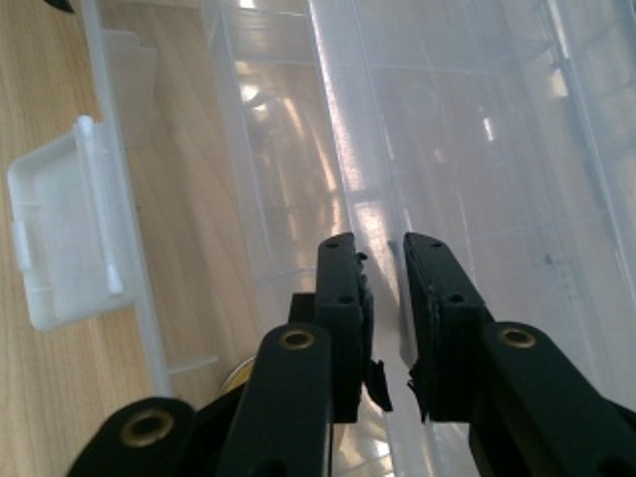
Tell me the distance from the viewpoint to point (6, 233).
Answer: 22.0 centimetres
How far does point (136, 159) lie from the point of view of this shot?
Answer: 25.1 centimetres
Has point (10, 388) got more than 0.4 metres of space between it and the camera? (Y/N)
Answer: N
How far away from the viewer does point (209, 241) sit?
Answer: 25.7 centimetres
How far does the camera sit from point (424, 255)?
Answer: 9.6 centimetres
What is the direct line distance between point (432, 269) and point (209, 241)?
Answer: 18.9 centimetres
